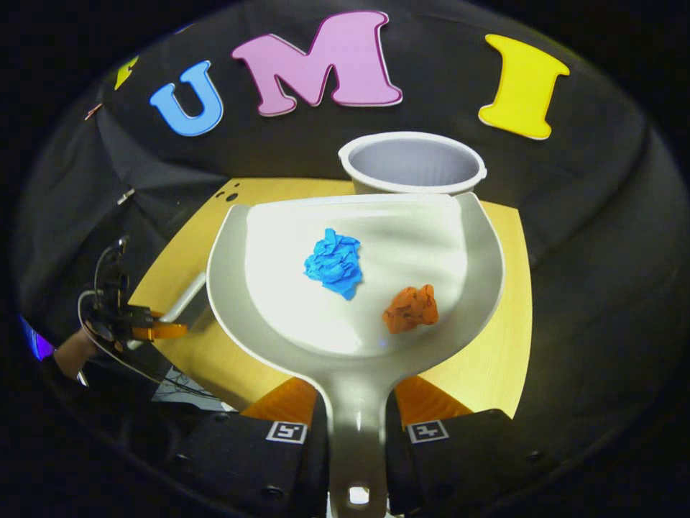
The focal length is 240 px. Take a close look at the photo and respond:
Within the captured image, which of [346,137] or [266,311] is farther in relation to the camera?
[346,137]

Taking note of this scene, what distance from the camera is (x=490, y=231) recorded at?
12.4cm

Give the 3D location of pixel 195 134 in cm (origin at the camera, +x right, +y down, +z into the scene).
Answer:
(-48.8, -45.5, 51.4)

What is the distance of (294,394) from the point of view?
0.096 meters

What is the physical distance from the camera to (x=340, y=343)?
5.41 inches

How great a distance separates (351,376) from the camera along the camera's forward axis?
0.114 meters

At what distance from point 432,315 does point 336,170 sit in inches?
22.17

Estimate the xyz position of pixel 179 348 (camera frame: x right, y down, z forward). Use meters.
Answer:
(-0.397, 0.235, 0.398)

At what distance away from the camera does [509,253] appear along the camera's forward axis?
424mm

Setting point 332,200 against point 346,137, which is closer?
point 332,200

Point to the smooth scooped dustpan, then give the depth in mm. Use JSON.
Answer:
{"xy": [295, 316], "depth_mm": 148}

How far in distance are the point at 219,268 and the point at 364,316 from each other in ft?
0.350

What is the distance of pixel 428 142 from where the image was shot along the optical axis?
0.324m

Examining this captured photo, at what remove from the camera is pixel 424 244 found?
15.9 centimetres

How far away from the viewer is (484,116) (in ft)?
0.954

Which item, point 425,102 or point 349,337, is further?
point 425,102

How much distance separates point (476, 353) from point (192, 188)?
112.6 centimetres

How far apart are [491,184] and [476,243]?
466 mm
